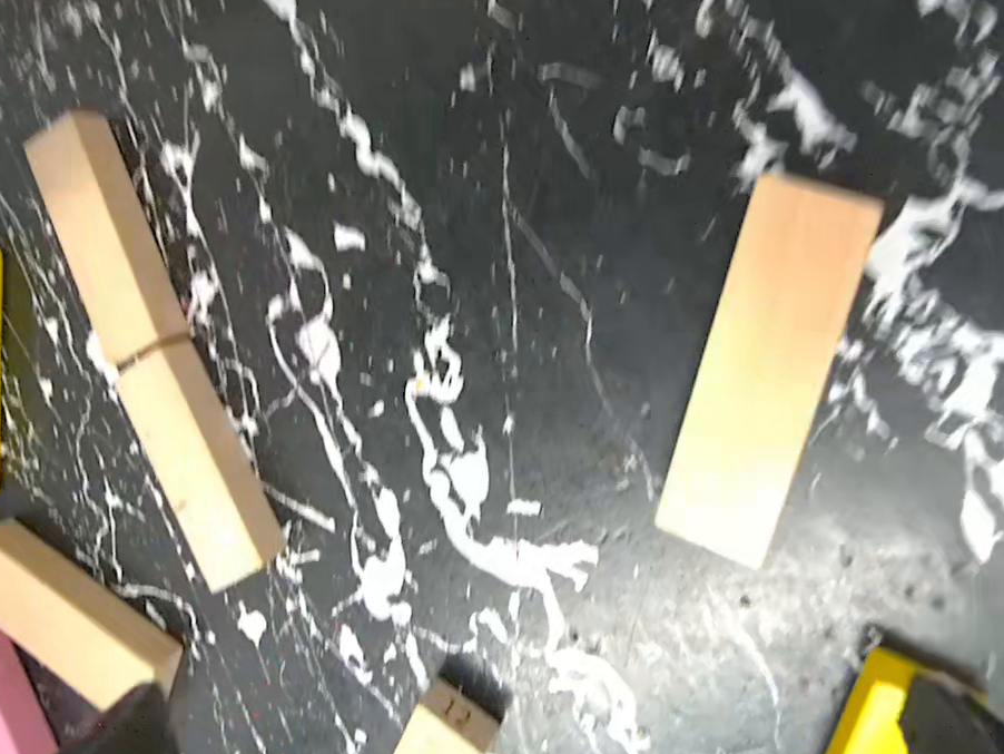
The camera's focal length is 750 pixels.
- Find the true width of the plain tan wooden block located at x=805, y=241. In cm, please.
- 3 centimeters.
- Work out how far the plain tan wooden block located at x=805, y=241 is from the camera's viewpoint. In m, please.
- 0.18 meters.
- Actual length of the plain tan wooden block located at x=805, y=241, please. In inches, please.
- 4 inches.
